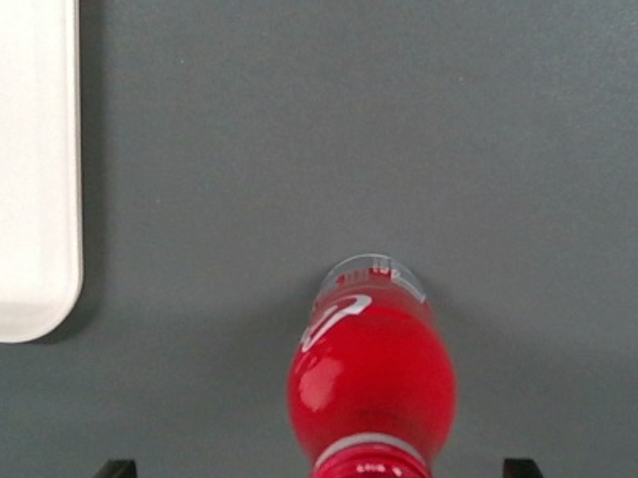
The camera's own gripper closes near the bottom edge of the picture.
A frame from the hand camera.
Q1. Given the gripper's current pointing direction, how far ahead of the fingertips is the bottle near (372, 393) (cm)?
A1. 1.2cm

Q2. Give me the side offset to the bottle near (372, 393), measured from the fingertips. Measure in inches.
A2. 0.6in to the right

